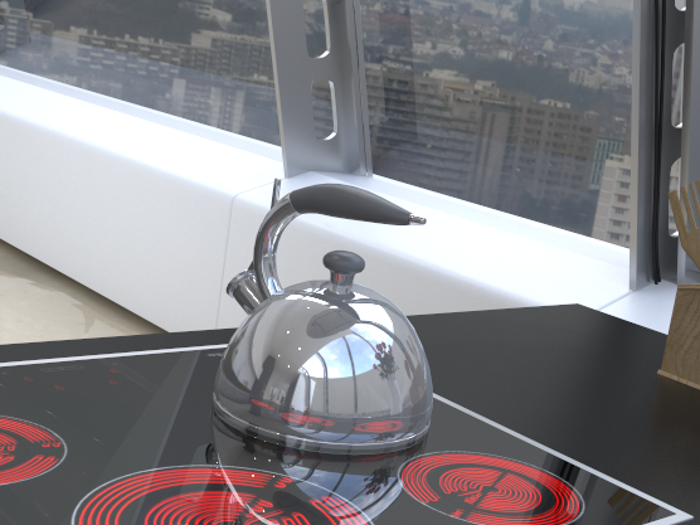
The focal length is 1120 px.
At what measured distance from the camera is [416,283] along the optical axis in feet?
10.4

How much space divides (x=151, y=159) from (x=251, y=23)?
0.66 metres

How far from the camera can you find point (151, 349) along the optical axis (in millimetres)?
1264

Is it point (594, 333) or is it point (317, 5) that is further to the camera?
point (317, 5)

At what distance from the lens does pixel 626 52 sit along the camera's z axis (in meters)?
3.02

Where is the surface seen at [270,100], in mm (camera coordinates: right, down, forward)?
(-315, -647, 4482)

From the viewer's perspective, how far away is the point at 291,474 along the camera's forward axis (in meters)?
0.96

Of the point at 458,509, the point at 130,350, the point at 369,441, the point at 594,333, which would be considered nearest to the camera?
the point at 458,509

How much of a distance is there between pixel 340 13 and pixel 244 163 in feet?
2.21

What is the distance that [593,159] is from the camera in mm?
3226

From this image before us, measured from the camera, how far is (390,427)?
1050mm

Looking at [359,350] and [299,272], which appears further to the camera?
[299,272]

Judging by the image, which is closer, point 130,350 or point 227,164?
point 130,350

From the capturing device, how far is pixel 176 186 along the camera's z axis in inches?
163

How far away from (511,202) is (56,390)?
2.61 m

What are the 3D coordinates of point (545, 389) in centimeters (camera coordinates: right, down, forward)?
(23, 15, 132)

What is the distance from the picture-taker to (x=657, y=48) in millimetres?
2619

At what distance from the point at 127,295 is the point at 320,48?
122 cm

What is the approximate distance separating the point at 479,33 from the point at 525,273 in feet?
2.84

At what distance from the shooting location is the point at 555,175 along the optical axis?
11.0 feet

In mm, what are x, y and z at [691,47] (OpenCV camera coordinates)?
(812, -512, 2596)

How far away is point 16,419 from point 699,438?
0.71 meters

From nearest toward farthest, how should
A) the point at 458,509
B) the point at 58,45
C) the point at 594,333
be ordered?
the point at 458,509
the point at 594,333
the point at 58,45
